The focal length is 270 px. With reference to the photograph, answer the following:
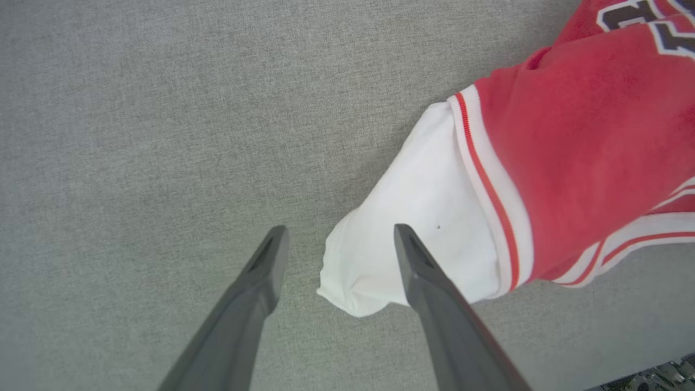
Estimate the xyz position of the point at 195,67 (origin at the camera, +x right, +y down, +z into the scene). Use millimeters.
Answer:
(-95, -75, 164)

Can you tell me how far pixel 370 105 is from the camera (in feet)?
0.543

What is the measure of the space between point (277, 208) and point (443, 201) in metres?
0.096

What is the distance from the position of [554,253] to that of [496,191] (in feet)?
0.124

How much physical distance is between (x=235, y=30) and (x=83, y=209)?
150 mm

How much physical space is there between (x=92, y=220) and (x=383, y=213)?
0.597 feet

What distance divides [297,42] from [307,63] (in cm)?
1.5

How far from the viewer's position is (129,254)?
161mm

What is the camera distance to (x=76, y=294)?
0.163 m

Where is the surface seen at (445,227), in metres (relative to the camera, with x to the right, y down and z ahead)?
(0.048, 0.020, 0.130)

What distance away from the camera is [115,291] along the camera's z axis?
6.37 inches

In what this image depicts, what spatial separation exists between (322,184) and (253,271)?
3.64 inches

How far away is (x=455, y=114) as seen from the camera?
141 millimetres

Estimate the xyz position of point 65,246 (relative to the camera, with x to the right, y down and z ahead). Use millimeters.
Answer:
(-182, 39, 163)

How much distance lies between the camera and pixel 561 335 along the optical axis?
0.178 meters

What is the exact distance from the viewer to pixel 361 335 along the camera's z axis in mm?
170

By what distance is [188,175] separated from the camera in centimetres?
16.1

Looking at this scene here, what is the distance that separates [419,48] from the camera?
166mm
